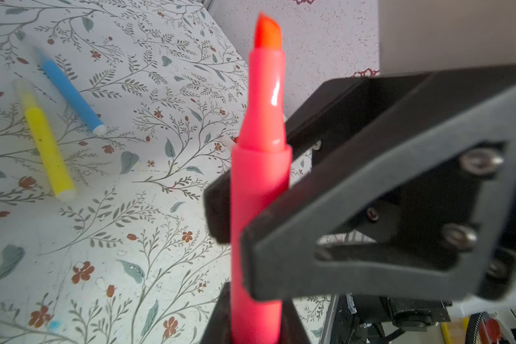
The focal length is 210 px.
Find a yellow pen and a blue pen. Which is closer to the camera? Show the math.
Yellow pen: pixel (59, 178), depth ≈ 20.7 cm
Blue pen: pixel (55, 74), depth ≈ 25.2 cm
Compare the depths: 20.7 < 25.2
Answer: yellow pen
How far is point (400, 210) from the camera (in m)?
0.075
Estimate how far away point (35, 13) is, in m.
0.284
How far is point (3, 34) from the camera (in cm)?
24.7
